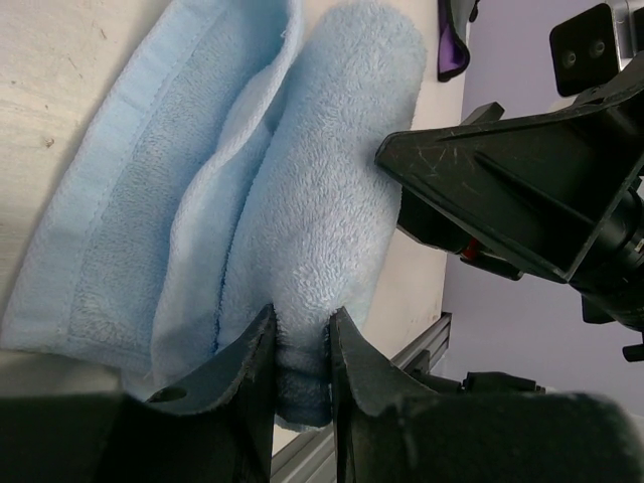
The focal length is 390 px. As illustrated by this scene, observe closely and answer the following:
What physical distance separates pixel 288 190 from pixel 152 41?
7.2 centimetres

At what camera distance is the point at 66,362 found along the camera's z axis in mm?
122

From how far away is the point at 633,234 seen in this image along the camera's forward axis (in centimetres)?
18.5

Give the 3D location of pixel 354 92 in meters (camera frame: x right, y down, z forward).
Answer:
(0.014, -0.061, 0.151)

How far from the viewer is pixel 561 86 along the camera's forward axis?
232mm

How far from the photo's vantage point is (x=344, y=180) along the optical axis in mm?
142

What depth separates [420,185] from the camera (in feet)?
0.458

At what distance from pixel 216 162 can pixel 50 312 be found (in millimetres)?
79

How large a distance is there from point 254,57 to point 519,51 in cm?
69.3

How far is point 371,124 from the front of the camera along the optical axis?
5.92 inches

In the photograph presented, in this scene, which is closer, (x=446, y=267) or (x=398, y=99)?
(x=398, y=99)

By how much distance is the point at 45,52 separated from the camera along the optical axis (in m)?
0.113

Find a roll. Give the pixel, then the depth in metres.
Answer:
(302, 337), 0.131 metres

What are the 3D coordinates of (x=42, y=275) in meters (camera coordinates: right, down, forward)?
(-0.082, 0.008, 0.119)

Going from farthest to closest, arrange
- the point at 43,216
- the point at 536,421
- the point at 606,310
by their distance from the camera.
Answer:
the point at 606,310, the point at 43,216, the point at 536,421

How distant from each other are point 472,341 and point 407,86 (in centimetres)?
69.3

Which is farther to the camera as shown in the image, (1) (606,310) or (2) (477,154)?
(1) (606,310)

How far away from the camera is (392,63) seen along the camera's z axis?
15.7 cm
